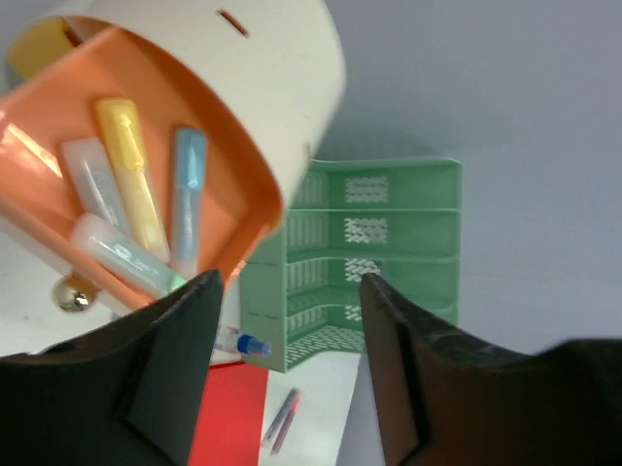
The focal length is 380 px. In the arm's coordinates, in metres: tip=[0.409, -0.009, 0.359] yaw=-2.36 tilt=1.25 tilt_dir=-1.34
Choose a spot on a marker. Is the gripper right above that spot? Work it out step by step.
Marker: pixel (118, 114)
Spot straight below the gripper: (114, 272)
Error right in the image ~ 0.010 m
Error up in the image ~ 0.100 m
Image right, in the arm's axes = (cos(yaw), sin(yaw)) = (cos(-2.36), sin(-2.36)) = (-0.710, -0.704)
Image up, in the arm's axes = (-sin(yaw), cos(yaw)) = (0.704, -0.710)
Move = error right * image right + error up * image up = 0.010 * (-0.710, -0.704) + 0.100 * (0.704, -0.710) = (0.063, -0.078) m
New position = tip + move = (0.409, -0.009) + (0.063, -0.078) = (0.472, -0.087) m
Length of the move = sqrt(0.063**2 + (-0.078)**2) = 0.100 m
Lined up (within 0.02 m)? 0.100 >= 0.02, so no
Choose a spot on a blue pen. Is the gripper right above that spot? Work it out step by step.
Blue pen: pixel (190, 141)
Spot straight below the gripper: (114, 272)
Error right in the image ~ 0.068 m
Error up in the image ~ 0.097 m
Image right, in the arm's axes = (cos(yaw), sin(yaw)) = (cos(-2.36), sin(-2.36)) = (-0.710, -0.704)
Image up, in the arm's axes = (-sin(yaw), cos(yaw)) = (0.704, -0.710)
Move = error right * image right + error up * image up = 0.068 * (-0.710, -0.704) + 0.097 * (0.704, -0.710) = (0.020, -0.117) m
New position = tip + move = (0.409, -0.009) + (0.020, -0.117) = (0.429, -0.126) m
Length of the move = sqrt(0.020**2 + (-0.117)**2) = 0.119 m
Lined up (within 0.02 m)? 0.119 >= 0.02, so no
